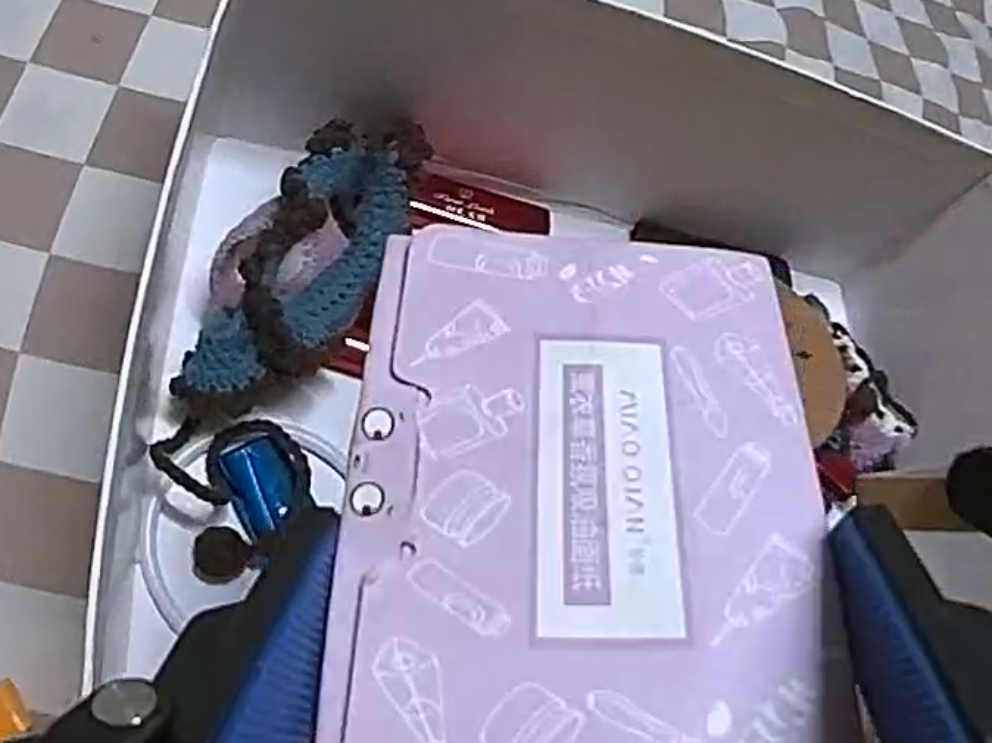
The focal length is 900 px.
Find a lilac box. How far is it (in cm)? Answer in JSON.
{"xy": [580, 595], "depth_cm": 10.8}
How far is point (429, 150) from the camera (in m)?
0.316
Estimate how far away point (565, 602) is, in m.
0.107
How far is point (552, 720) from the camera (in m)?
0.096
